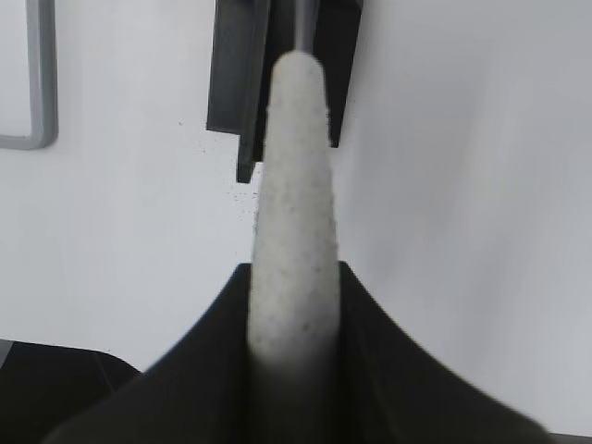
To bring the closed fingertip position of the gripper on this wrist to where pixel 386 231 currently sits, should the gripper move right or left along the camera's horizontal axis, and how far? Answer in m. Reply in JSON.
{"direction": "right", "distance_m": 0.057}

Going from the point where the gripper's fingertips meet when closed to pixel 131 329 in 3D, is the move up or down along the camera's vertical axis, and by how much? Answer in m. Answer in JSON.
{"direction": "down", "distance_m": 0.058}

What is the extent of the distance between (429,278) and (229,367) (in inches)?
9.73

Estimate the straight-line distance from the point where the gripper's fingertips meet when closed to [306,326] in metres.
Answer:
0.03

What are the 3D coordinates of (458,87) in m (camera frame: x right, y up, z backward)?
(0.092, 0.067, -0.261)

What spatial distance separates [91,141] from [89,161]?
12mm

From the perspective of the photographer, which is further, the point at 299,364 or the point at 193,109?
the point at 193,109

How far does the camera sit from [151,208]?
28.0 centimetres

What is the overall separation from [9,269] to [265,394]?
10.62 inches

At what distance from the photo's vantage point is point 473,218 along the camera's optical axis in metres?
0.29

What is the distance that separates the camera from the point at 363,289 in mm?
101

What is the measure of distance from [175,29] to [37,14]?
7.0 cm

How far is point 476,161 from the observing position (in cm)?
27.6

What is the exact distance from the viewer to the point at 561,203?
11.23 inches

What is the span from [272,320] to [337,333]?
1.5 cm

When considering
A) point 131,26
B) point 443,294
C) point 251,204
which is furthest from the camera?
point 443,294

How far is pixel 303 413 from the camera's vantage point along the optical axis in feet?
0.28

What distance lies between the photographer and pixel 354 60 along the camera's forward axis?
25.6 cm

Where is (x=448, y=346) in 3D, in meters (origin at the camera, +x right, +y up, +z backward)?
(0.104, -0.098, -0.317)

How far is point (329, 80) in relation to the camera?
254 mm

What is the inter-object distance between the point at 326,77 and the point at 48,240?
0.646 feet

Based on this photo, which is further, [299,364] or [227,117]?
[227,117]

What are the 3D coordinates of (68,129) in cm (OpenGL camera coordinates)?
(-13.2, 4.3, -26.3)

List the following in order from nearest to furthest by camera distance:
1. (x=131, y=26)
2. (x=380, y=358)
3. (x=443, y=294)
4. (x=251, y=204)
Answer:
(x=380, y=358) < (x=131, y=26) < (x=251, y=204) < (x=443, y=294)

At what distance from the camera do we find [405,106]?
26.4cm

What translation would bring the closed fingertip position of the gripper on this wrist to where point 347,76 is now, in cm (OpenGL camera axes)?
(2.9, 9.7, -13.3)

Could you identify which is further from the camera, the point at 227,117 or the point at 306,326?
the point at 227,117
